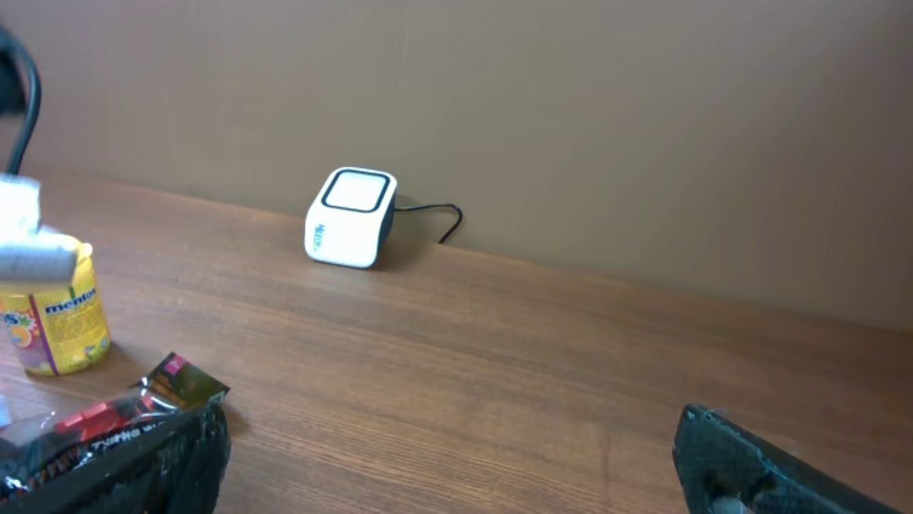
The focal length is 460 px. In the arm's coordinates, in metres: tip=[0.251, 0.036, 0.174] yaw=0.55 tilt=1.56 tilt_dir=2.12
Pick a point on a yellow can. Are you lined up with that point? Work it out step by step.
Yellow can: at (54, 320)
Spot straight below the gripper: below the picture
Gap right in the picture ≈ -0.266 m
Gap up in the picture ≈ 0.202 m
Picture right, in the arm's axes = (cos(yaw), sin(yaw)) = (cos(0.55), sin(0.55)) = (0.853, 0.523)
Picture up, in the arm's axes = (-sin(yaw), cos(yaw)) = (-0.523, 0.853)
Move = gap right × picture right + gap up × picture up = -0.266 × (0.853, 0.523) + 0.202 × (-0.523, 0.853) = (-0.333, 0.033) m
Target = tip + move = (0.251, 0.036) + (-0.333, 0.033) = (-0.082, 0.069) m
Distance to move = √((-0.333)² + 0.033²) = 0.335 m
Lined up (within 0.02 m)? 0.335 ≥ 0.02, so no
